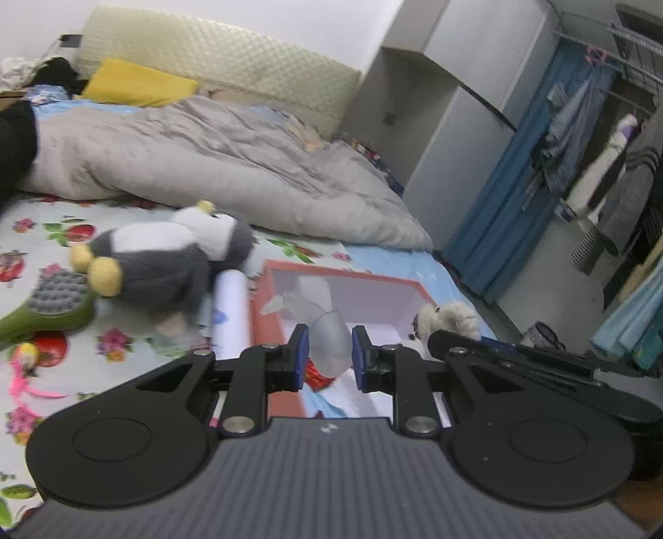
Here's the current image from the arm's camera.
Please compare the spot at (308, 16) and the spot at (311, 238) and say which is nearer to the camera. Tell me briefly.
Going with the spot at (311, 238).
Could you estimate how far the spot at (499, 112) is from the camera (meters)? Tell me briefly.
Depth: 1.81 metres.
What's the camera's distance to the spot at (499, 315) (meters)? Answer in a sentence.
The depth is 2.22 metres.
